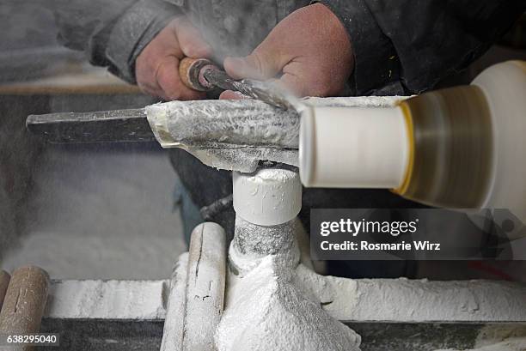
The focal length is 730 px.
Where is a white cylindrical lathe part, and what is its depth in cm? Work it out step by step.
Location: (353, 148)
Edge pixels: (299, 148), (409, 147)
Apparent span = sqrt((409 - 299)**2 + (148 - 147)**2) = 110 px
Real span ~ 10.0 cm
Depth = focal length * real span / apparent span = 730 * 10.0 / 110 = 66.4 cm
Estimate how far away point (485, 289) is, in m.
0.919
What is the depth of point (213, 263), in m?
0.902
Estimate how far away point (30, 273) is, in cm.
93.1
